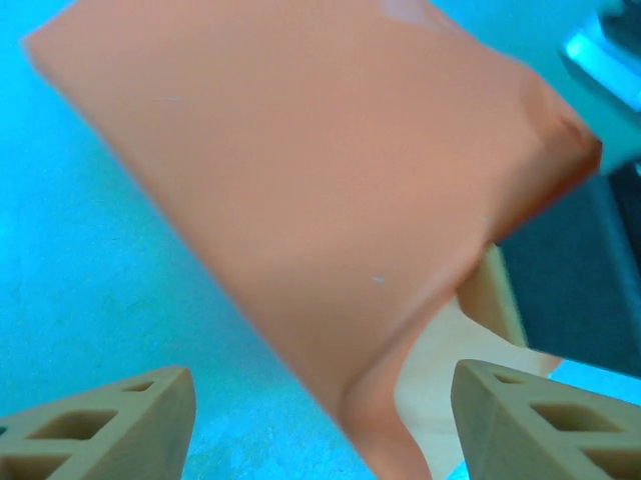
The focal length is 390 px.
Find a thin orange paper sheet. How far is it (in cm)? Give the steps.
Pixel: (339, 150)
Edges: (212, 271), (484, 47)
Span in the image = sqrt((484 - 212)^2 + (271 - 47)^2) = 352 px
Real span: about 14.8 cm
Depth = focal length * real span / span in the image = 390 * 14.8 / 352 = 16.4 cm
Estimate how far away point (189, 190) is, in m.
0.154
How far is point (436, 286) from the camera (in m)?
0.143
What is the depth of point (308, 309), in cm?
14.2
